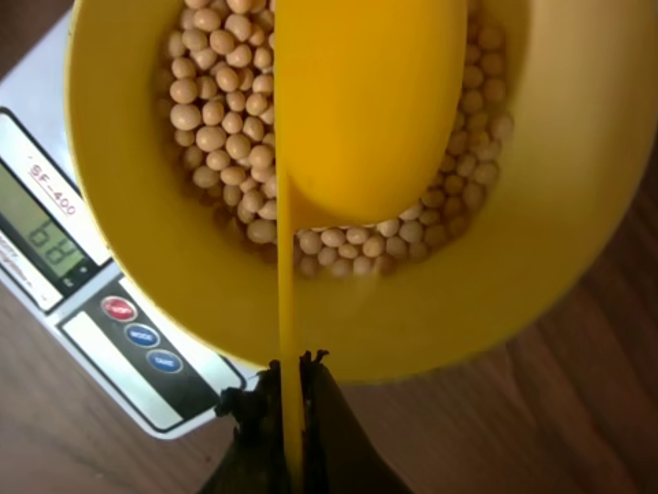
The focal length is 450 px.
Point (502, 153) sits 5.1 inches from the camera.
distance from point (502, 153) to point (354, 78) is roughly 2.3 inches
The picture puts point (313, 441) at a depth of 2.6 inches.
Depth-wise, of point (532, 120) and point (512, 460), the nearer is point (532, 120).
Relative to the camera, point (139, 96) sits at a depth of 4.2 inches.
Point (354, 78) sits 3.6 inches from the camera.
The camera depth at point (159, 40) is 4.2 inches.
